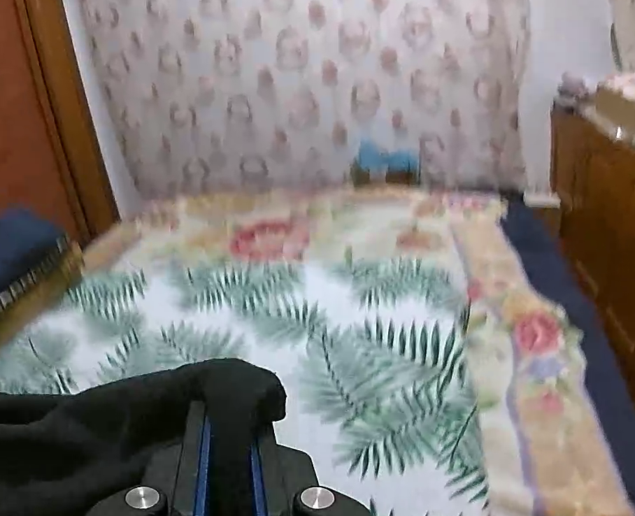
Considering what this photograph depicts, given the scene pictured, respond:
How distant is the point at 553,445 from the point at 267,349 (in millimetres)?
467

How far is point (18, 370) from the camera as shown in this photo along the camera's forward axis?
0.409 metres

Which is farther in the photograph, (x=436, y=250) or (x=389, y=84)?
(x=389, y=84)

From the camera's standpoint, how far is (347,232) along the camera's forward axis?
1.296m

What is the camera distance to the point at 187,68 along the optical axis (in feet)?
6.594

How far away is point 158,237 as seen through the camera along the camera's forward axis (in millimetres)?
1349

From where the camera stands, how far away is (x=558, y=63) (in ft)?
5.614

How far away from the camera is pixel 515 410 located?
614 millimetres

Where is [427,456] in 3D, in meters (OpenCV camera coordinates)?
(0.078, 0.128, 0.267)

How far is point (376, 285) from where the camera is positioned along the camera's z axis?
0.460m

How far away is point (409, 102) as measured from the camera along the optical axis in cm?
195.4

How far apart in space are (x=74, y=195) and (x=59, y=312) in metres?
1.041

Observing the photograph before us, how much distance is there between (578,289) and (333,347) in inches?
32.42

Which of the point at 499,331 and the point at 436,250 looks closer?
the point at 499,331

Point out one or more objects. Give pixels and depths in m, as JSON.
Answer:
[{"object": "bed", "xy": [371, 318], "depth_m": 0.411}]

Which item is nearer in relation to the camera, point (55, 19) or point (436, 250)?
point (436, 250)

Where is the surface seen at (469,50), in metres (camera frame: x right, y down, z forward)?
(0.729, -0.944, 1.773)

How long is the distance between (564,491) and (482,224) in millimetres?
918
